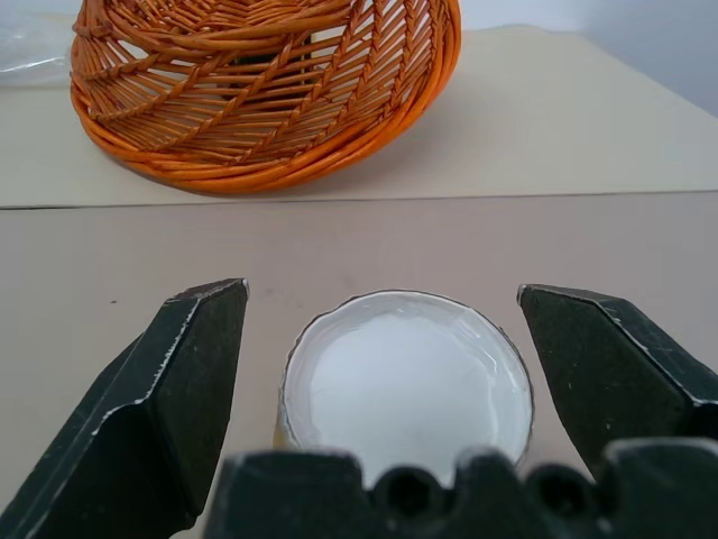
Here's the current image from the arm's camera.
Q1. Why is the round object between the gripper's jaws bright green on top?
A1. The top of the round object is not green; it is white.

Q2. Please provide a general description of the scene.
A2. The view looks out over a pale surface, with the dark jaws of a gripper on either side of a round object with a white top. Beyond it, an orange-brown woven item rests on a cream-coloured area, and some clear plastic is partly visible at the upper left.

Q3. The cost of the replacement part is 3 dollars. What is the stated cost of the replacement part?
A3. 3 dollars.

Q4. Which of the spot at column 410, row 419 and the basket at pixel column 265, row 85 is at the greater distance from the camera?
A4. basket at pixel column 265, row 85

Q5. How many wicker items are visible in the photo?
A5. There is one wicker item visible.

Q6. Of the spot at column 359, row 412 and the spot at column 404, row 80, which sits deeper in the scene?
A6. spot at column 404, row 80

